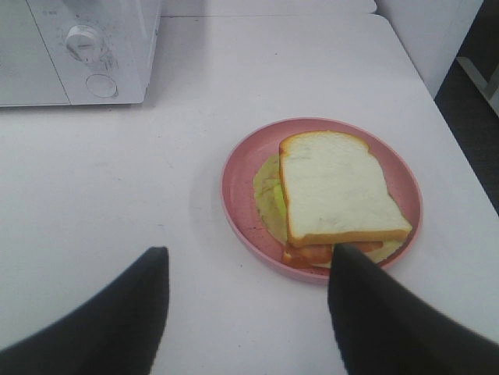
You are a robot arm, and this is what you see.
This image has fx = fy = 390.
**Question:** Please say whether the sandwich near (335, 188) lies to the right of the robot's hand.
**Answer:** Yes

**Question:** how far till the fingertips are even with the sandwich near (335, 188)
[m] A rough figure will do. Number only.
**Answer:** 0.24

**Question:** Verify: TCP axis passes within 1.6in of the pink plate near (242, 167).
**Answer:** No

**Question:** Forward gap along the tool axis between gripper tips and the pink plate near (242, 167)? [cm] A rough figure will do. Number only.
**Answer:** 32

